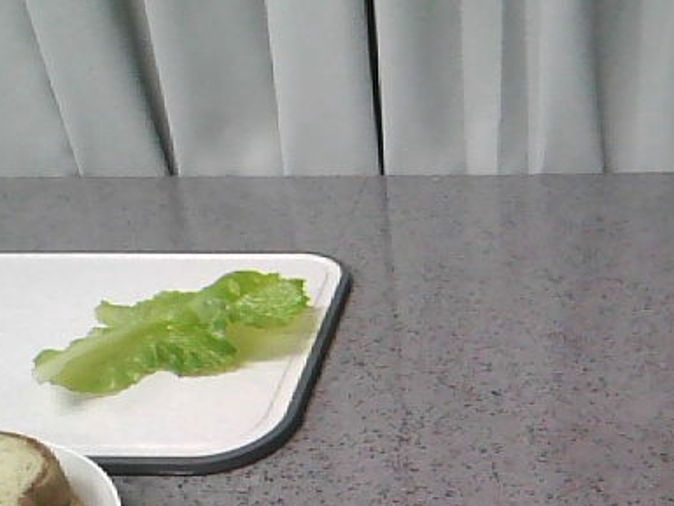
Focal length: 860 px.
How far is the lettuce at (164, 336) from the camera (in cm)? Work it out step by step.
Physical size ≈ 14.9 cm
Edge pixels: (35, 366), (306, 304)
Size in pixels = √((306 - 35)² + (366 - 304)²) = 278 px
Depth = focal length × physical size / size in pixels = 860 × 14.9 / 278 = 46.1 cm
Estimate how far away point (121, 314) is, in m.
0.524
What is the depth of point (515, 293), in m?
0.582
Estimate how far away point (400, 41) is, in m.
0.728
